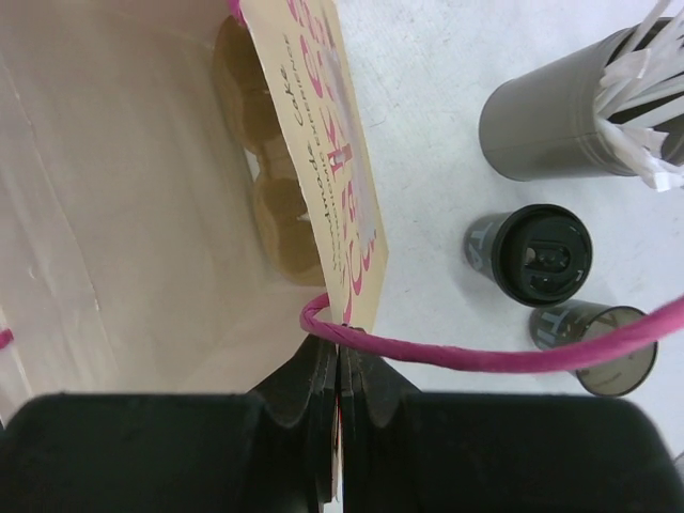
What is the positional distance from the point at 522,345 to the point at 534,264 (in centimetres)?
16.8

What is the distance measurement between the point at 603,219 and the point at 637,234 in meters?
0.050

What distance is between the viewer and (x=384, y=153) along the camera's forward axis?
1.361 feet

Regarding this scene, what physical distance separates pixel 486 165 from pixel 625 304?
0.245 m

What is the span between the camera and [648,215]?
477 mm

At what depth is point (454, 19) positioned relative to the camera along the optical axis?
40.7 cm

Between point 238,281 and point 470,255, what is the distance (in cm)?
23.1

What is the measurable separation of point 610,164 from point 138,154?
31.1 centimetres

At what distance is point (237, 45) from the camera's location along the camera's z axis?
29.9cm

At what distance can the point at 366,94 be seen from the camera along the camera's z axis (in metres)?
0.403

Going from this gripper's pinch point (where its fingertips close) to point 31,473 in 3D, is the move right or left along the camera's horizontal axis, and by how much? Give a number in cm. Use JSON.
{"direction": "left", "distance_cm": 1.8}

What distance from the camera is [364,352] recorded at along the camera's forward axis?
10.3cm

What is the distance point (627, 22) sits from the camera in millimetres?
438

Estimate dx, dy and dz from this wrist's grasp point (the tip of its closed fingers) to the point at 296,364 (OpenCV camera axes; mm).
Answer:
(-7, 6, -56)

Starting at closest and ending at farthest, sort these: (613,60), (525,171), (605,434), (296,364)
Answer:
1. (605,434)
2. (296,364)
3. (613,60)
4. (525,171)

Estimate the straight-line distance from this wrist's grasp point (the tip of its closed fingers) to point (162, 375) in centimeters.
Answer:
12.9

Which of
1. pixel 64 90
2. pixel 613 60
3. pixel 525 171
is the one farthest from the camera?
pixel 525 171

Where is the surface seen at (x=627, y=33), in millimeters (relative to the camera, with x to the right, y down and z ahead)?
(191, -147, 275)

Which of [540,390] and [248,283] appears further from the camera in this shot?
[540,390]

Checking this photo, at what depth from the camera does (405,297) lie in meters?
0.441

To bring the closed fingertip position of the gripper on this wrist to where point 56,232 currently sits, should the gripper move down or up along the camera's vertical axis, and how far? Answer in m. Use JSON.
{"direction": "up", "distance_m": 0.028}

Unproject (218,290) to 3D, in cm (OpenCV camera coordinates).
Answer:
(-8.4, 2.4, 29.3)

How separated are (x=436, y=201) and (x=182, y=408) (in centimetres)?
42.0

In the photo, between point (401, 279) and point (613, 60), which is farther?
point (401, 279)

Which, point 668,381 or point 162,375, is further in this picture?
point 668,381

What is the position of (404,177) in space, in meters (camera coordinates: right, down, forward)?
(0.065, -0.077, 0.422)

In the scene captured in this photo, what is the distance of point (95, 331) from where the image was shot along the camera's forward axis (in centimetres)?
19.0
